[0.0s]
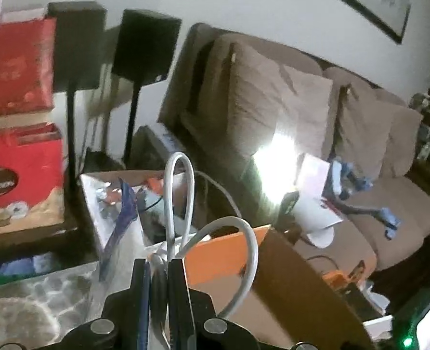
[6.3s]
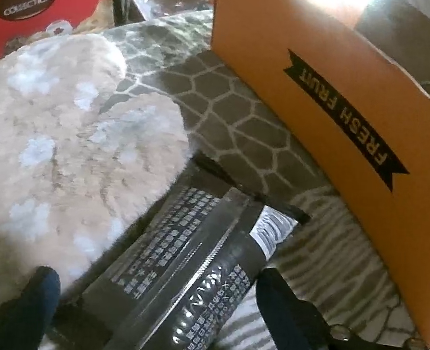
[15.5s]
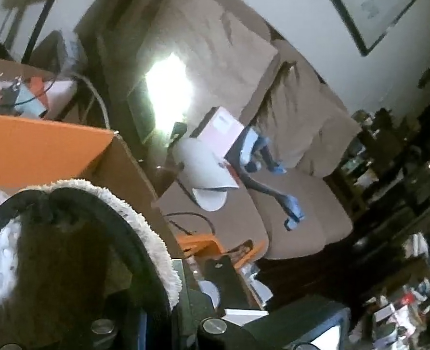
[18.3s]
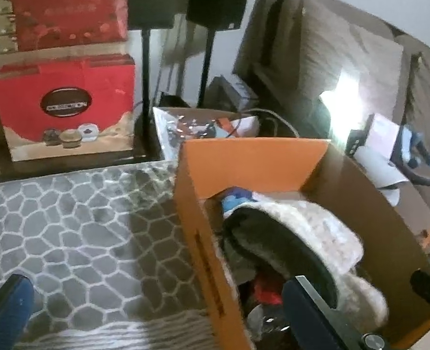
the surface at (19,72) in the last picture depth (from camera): 51.5 centimetres
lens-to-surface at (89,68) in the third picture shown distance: 77.9 centimetres
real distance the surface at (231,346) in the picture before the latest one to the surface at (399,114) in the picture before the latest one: 393.9 centimetres
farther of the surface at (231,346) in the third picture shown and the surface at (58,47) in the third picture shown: the surface at (58,47) in the third picture shown
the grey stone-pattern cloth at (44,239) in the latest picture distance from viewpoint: 29.9 centimetres
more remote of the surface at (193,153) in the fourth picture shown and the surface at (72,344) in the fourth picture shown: the surface at (193,153) in the fourth picture shown
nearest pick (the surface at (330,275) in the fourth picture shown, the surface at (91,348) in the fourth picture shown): the surface at (330,275) in the fourth picture shown
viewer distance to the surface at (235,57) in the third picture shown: 99.5 centimetres
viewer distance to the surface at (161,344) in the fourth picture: 24.3 centimetres
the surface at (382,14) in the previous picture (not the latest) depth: 161.4 centimetres
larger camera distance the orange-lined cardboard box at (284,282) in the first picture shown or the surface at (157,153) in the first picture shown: the surface at (157,153) in the first picture shown
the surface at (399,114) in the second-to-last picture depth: 314.3 centimetres
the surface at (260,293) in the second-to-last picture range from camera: 123.3 centimetres
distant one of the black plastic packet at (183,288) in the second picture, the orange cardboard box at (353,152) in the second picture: the orange cardboard box
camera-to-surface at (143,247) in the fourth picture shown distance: 32.7 centimetres
